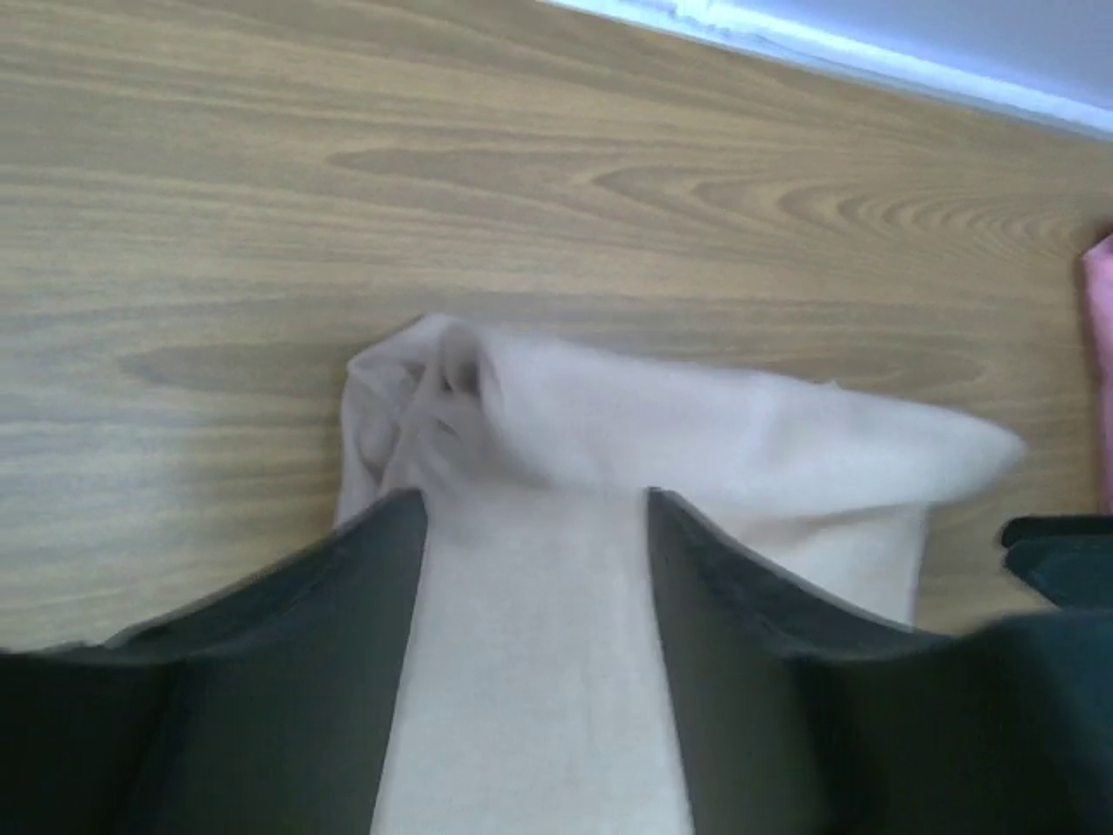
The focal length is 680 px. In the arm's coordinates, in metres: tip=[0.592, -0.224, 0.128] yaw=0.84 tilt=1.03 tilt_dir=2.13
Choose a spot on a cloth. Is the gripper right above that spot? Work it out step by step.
Cloth: pixel (531, 439)
Going straight down, the gripper lands at: (436, 493)
Gap right in the image ≈ 0.030 m
Gap up in the image ≈ 0.019 m
Image right, in the arm's axes = (cos(yaw), sin(yaw)) = (cos(0.84), sin(0.84)) = (0.667, 0.745)
Image up, in the arm's axes = (-sin(yaw), cos(yaw)) = (-0.745, 0.667)
Move = gap right × image right + gap up × image up = 0.030 × (0.667, 0.745) + 0.019 × (-0.745, 0.667) = (0.006, 0.035) m
Goal = tip + move = (0.592, -0.224) + (0.006, 0.035) = (0.598, -0.189) m
Length of the move = √(0.006² + 0.035²) = 0.036 m
Lined up (within 0.02 m)? 0.036 ≥ 0.02, so no
